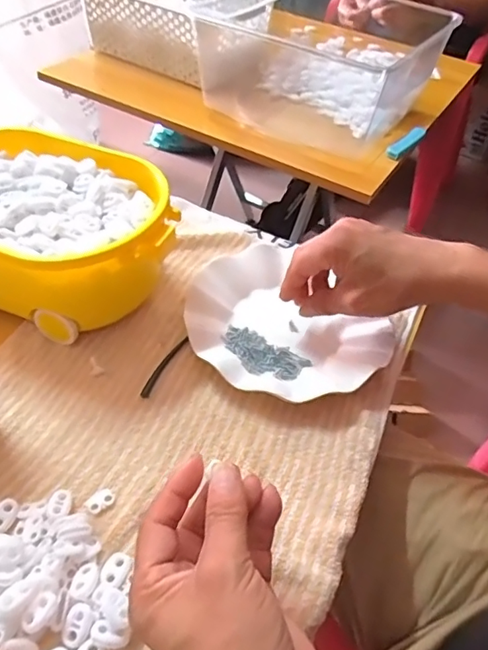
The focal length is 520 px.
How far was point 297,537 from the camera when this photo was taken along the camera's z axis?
35.6 cm

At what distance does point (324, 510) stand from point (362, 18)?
109.1cm

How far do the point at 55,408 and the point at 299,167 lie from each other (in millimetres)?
463

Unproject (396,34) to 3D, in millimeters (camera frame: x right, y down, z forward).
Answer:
(334, -639, 1117)

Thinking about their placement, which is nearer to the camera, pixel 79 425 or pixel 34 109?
pixel 79 425

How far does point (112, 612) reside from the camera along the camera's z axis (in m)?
0.307

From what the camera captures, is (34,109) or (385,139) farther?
(34,109)

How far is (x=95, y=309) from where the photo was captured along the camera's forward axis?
43.8 cm

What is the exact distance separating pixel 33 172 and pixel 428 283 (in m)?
0.362

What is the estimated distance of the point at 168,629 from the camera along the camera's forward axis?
24.6 cm

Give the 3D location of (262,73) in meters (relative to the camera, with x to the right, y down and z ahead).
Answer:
(0.030, -0.422, 0.852)

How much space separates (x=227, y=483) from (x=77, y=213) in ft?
0.892

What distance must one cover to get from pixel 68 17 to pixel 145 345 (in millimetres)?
1089

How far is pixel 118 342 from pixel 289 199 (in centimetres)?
78.7

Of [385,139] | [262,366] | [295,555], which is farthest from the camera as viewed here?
[385,139]

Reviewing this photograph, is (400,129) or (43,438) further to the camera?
(400,129)

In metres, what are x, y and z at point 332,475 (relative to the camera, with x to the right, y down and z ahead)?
(0.066, 0.112, 0.391)

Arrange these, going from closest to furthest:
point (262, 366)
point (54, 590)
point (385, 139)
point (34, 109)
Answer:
point (54, 590)
point (262, 366)
point (385, 139)
point (34, 109)

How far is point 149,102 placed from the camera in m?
0.800

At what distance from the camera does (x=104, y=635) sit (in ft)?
0.989

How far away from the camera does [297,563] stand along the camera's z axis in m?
0.340

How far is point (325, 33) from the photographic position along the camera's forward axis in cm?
107.2

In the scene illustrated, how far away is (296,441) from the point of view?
40.5cm
